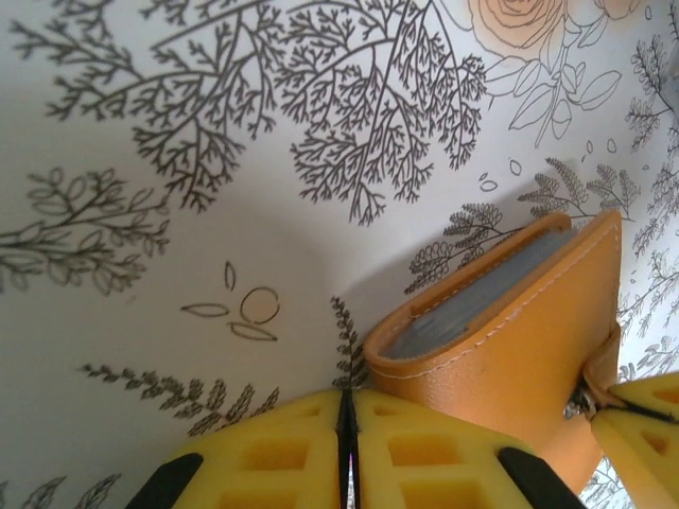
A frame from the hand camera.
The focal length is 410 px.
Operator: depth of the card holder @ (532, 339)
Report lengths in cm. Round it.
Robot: 9 centimeters
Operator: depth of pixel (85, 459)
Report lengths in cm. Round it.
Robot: 6 centimeters
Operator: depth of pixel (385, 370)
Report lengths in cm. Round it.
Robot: 8 centimeters
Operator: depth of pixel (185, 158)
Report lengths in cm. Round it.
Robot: 6 centimeters
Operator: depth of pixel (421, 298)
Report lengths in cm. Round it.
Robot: 10 centimeters
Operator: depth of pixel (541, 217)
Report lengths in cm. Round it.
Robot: 12 centimeters
